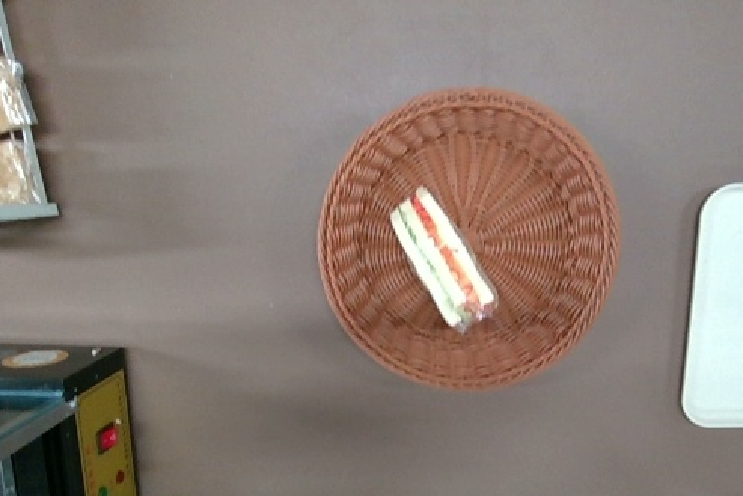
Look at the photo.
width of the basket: 289 mm
